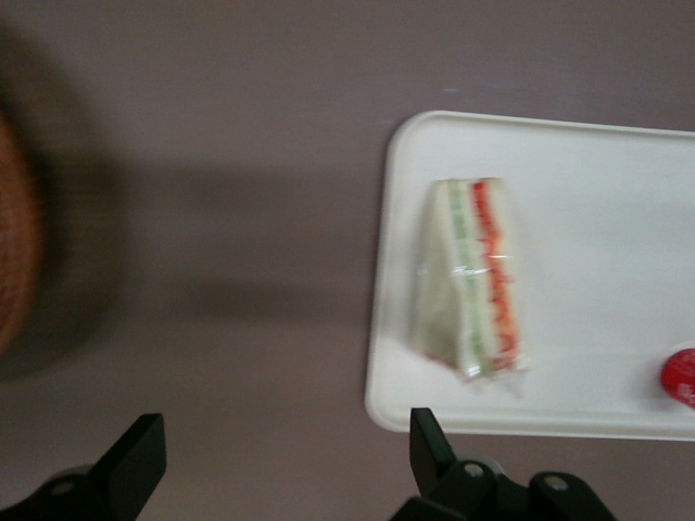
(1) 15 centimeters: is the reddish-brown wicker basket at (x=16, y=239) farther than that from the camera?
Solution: Yes
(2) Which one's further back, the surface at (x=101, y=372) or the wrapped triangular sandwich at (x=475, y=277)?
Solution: The surface at (x=101, y=372)
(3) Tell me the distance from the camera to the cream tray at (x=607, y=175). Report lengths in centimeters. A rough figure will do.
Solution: 33 centimeters
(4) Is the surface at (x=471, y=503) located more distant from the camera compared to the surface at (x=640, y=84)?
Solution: No
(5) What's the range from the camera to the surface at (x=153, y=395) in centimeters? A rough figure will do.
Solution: 36 centimeters
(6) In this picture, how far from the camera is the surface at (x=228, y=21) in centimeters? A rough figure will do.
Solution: 29 centimeters
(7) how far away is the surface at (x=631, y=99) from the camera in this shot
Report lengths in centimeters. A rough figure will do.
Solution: 31 centimeters
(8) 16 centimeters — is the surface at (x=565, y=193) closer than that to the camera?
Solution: No
